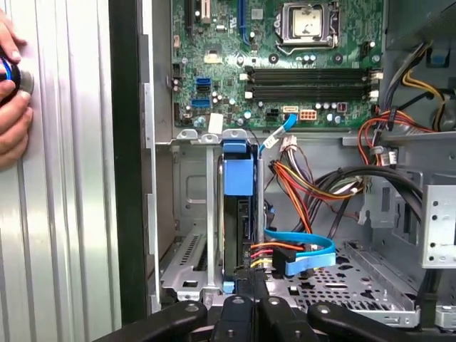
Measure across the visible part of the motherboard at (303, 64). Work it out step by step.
Actual size: about 24.4 cm
Edge pixels: (172, 64), (380, 64)
Size in pixels = 380 - 172 = 208 px
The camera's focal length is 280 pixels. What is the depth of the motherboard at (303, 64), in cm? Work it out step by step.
Depth = focal length * actual size / size in pixels = 280 * 24.4 / 208 = 32.8 cm
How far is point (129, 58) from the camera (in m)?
0.185
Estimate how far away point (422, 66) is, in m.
0.333
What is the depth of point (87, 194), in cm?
37.8
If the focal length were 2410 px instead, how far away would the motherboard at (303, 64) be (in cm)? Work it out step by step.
Depth = focal length * actual size / size in pixels = 2410 * 24.4 / 208 = 282.7 cm
